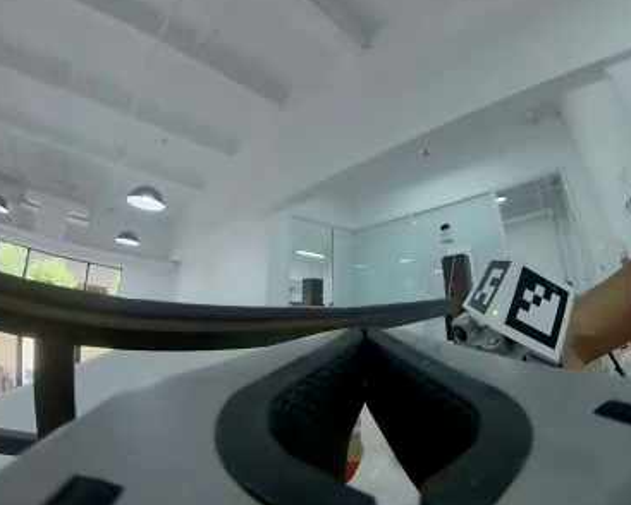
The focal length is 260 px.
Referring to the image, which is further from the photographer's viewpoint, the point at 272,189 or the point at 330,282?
the point at 330,282

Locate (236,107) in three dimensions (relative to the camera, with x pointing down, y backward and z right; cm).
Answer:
(-230.0, -381.2, -136.2)

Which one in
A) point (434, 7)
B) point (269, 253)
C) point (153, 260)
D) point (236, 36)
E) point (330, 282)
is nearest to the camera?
point (434, 7)

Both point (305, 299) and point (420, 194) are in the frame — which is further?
point (420, 194)

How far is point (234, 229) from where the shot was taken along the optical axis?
4712 millimetres

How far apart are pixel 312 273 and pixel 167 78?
12.854 ft

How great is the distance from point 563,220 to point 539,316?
4943mm

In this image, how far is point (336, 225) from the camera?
4965 millimetres

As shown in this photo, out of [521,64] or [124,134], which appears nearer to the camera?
[521,64]

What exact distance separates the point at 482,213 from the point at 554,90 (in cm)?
246.9

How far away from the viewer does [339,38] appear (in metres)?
2.371

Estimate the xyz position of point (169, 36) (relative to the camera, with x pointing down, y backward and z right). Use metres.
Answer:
(-2.626, -2.510, -2.018)

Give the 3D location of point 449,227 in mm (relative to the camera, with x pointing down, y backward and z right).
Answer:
(-147, -1564, 880)

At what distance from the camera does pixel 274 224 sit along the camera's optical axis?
4015 mm

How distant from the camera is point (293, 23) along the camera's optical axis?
2.371 meters

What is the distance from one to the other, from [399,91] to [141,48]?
343.1 centimetres

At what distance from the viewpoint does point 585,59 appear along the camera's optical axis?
0.862m

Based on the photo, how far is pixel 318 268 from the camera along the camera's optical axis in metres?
4.806

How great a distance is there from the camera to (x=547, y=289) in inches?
6.21

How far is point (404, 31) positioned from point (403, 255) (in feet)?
11.201

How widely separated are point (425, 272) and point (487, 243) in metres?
1.107

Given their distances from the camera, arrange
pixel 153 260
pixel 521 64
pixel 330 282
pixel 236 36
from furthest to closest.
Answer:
pixel 153 260
pixel 330 282
pixel 236 36
pixel 521 64

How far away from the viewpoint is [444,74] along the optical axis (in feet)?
5.688
